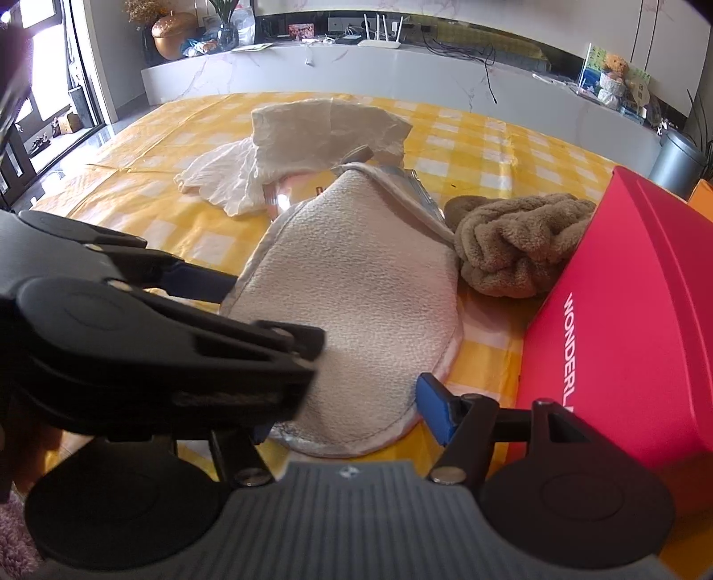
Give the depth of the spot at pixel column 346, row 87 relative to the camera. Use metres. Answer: 1.386 metres
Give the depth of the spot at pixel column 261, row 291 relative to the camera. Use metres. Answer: 0.179 metres
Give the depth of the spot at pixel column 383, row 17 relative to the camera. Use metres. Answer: 1.210 metres
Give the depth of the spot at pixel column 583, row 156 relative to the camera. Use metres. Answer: 0.341 metres
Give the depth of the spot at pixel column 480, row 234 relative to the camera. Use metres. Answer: 0.157 metres
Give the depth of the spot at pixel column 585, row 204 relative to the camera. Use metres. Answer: 0.180 metres
